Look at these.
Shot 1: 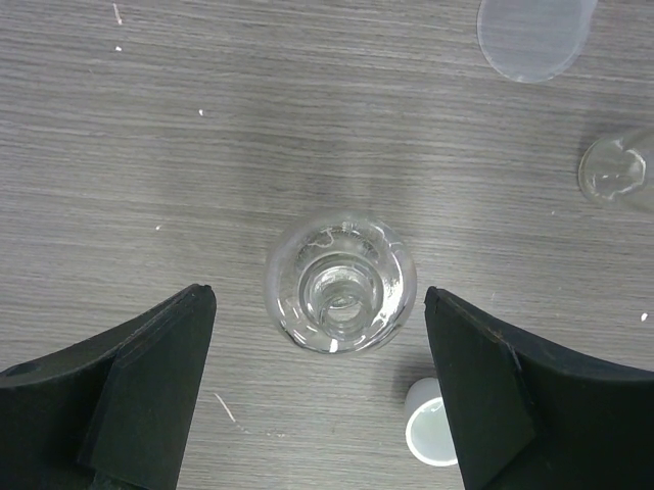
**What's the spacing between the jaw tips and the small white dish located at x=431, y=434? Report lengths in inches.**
5.8

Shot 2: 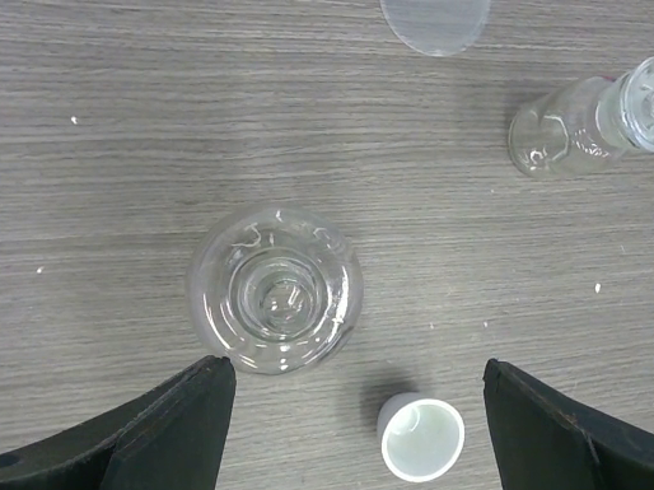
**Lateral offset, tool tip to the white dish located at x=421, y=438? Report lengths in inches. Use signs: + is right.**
1.3

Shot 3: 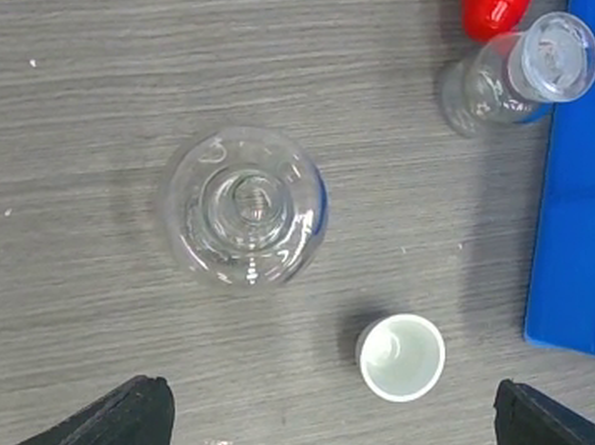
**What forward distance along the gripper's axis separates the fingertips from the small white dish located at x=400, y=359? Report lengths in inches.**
4.8

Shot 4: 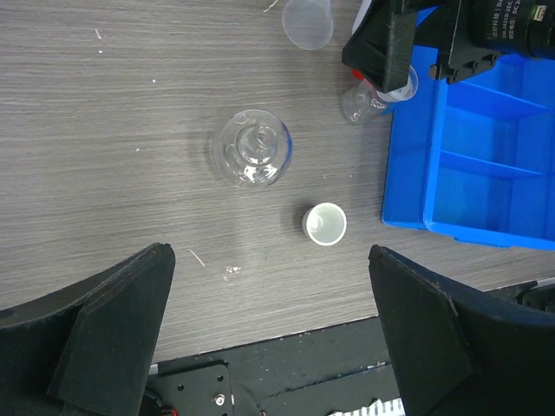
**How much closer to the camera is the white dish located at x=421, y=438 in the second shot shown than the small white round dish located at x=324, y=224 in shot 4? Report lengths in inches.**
3.8

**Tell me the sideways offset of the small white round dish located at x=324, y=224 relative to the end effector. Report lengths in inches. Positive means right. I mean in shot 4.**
2.2

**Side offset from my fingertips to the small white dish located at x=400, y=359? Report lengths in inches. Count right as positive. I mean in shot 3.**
1.3

